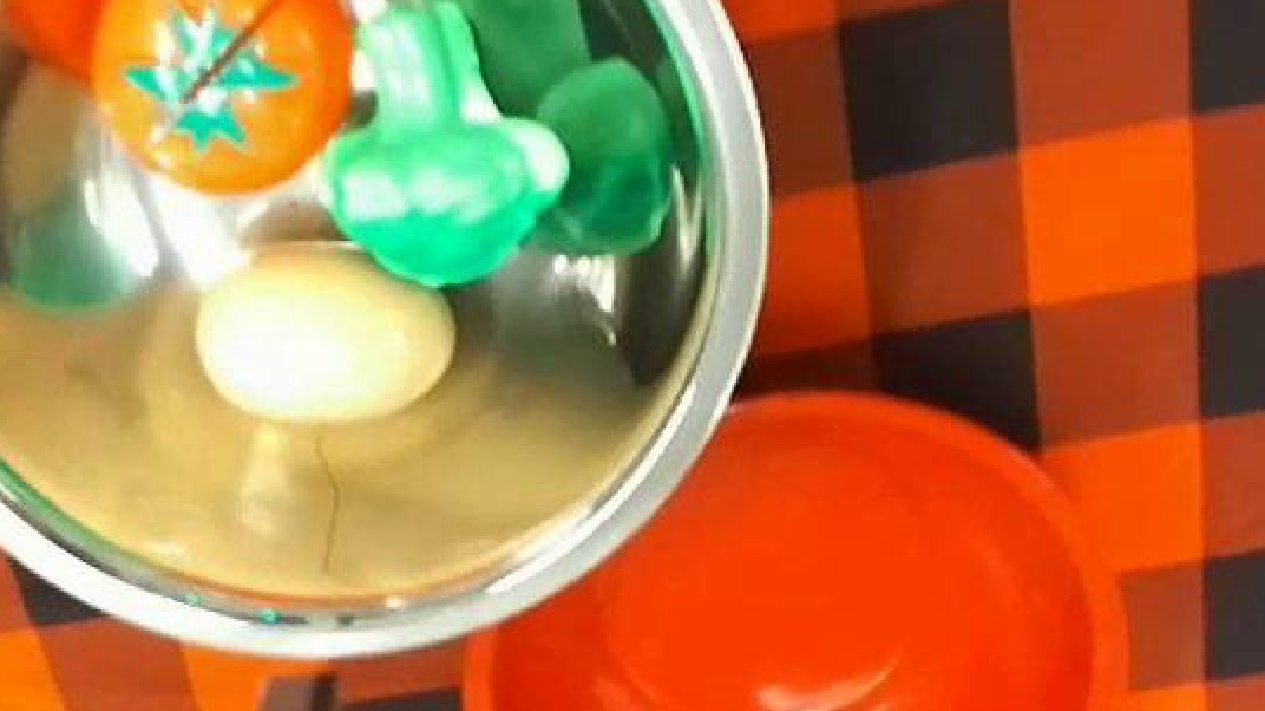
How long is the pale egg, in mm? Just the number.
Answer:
64
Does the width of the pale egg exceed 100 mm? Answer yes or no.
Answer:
no
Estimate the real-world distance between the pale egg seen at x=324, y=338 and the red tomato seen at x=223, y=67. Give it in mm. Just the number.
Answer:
72
